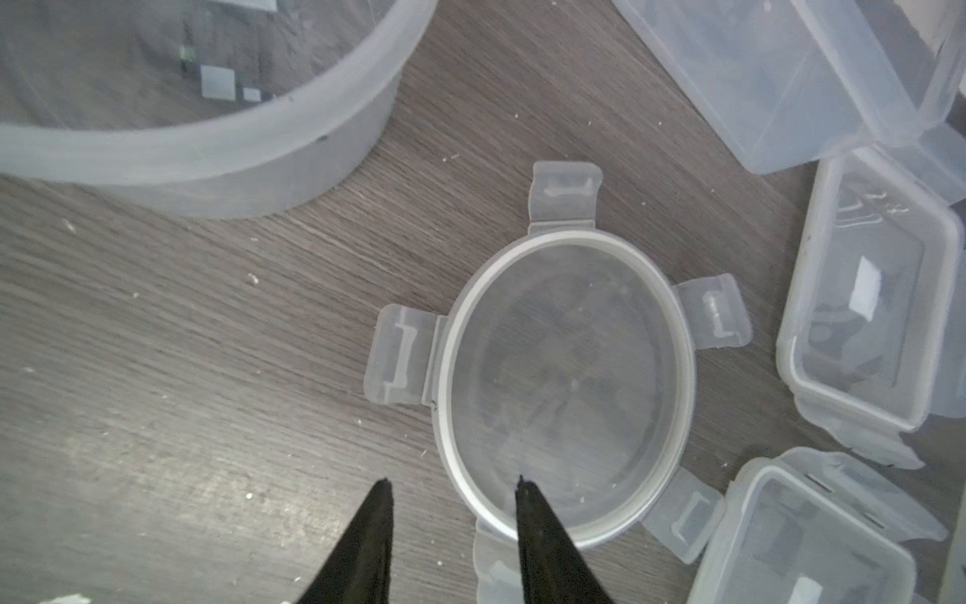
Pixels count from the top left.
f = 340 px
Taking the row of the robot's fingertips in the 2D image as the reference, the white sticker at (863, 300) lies above it.
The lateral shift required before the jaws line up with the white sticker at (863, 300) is 27.7 centimeters right.
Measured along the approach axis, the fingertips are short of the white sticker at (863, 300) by 15.4 centimeters.
